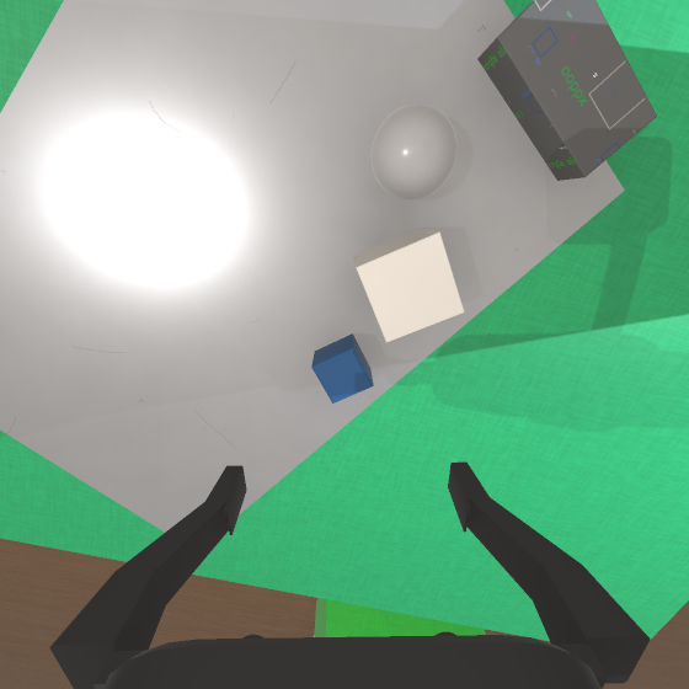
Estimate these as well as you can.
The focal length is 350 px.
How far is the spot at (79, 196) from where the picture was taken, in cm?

About 19.1 centimeters.

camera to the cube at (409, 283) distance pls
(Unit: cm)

Approximately 16.8 centimeters.

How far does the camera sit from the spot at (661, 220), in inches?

About 7.8 inches.

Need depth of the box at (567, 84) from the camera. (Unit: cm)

It's about 15.3 centimeters away.

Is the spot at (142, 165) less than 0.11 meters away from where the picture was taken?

No

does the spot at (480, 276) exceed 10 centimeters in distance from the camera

Yes

